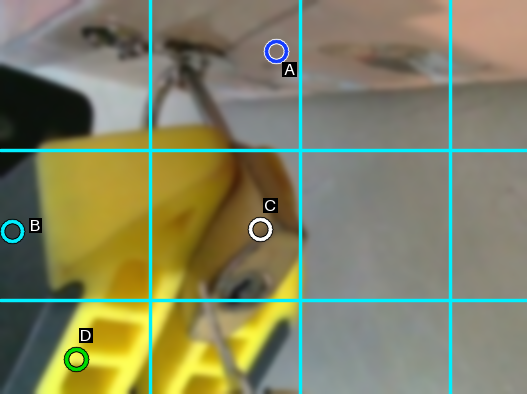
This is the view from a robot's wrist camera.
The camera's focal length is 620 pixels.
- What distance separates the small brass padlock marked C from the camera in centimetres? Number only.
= 10.8
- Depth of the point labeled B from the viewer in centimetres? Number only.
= 12.3
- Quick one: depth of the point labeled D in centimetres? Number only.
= 11.4
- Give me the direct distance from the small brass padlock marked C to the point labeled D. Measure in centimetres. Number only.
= 4.2
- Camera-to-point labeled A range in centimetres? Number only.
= 14.4
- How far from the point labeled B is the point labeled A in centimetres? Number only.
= 7.0
